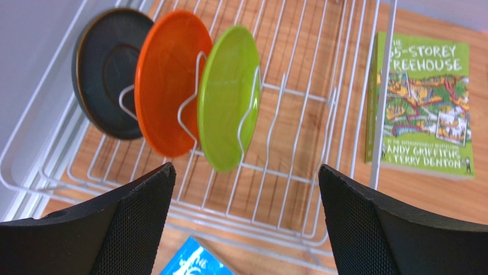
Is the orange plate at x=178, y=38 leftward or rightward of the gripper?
left
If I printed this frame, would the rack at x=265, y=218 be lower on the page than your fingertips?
yes
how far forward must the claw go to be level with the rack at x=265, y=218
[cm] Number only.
4.2
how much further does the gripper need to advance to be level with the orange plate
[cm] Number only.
14.5
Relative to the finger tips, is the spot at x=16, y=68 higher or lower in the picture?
higher
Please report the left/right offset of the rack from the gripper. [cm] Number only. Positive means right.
2.2
